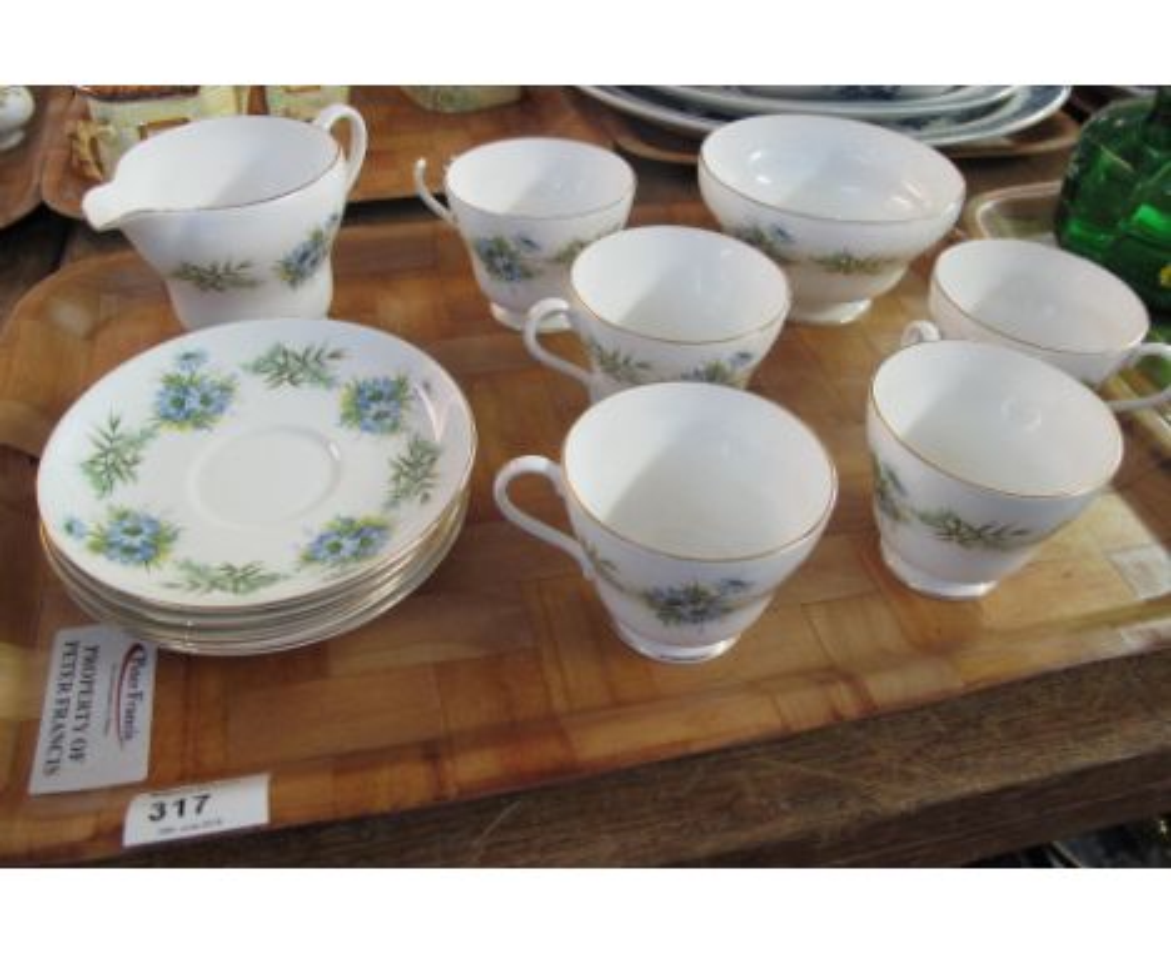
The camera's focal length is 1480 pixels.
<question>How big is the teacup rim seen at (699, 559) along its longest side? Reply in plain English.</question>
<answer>Roughly 81 millimetres.</answer>
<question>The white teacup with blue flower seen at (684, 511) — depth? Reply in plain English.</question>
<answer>The camera is 505 millimetres from the white teacup with blue flower seen at (684, 511).</answer>
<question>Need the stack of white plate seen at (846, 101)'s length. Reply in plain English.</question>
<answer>Approximately 217 millimetres.</answer>
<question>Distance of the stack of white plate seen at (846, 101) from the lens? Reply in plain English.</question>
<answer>About 681 millimetres from the camera.</answer>
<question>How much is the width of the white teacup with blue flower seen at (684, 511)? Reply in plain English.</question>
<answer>Somewhere near 90 millimetres.</answer>
